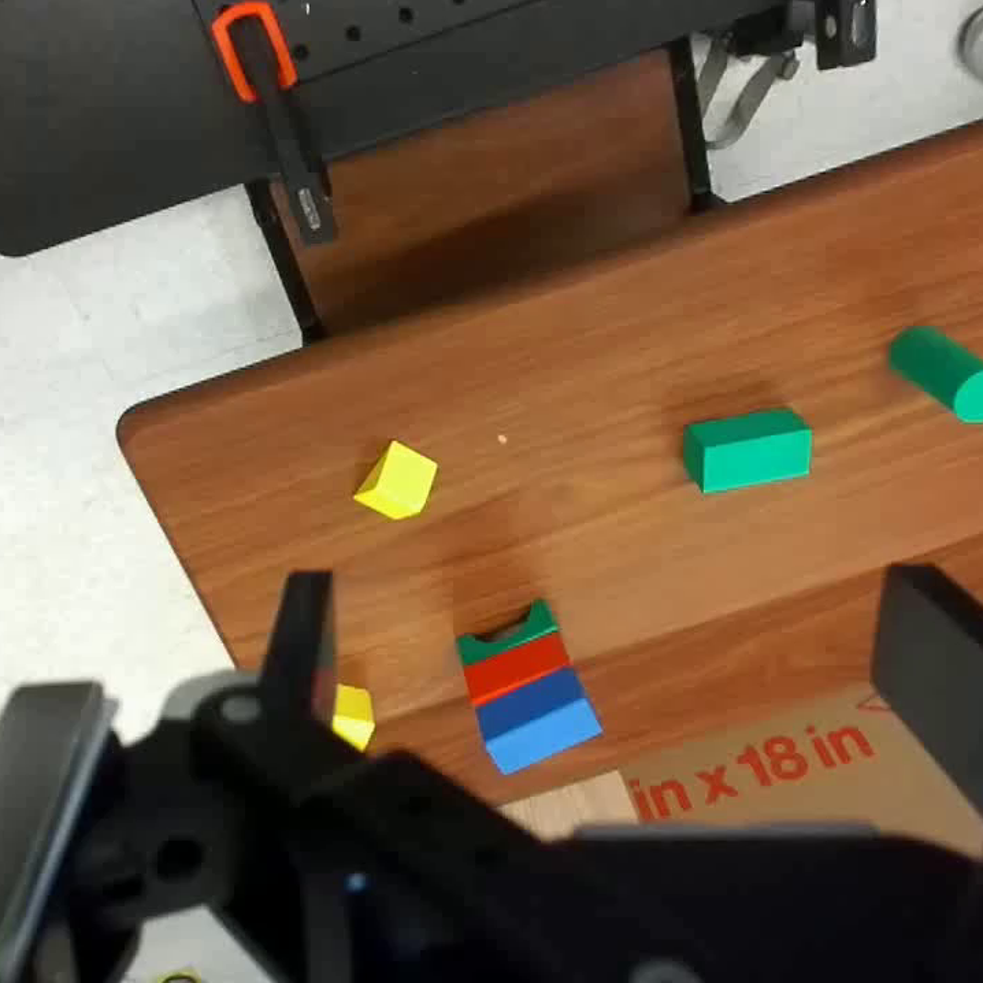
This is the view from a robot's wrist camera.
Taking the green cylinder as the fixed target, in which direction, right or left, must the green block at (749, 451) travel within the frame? Right
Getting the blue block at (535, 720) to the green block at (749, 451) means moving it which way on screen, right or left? Right
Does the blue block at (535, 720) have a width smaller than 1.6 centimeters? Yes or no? No
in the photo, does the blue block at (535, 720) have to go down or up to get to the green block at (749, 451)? Up
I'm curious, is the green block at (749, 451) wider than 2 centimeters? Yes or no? Yes
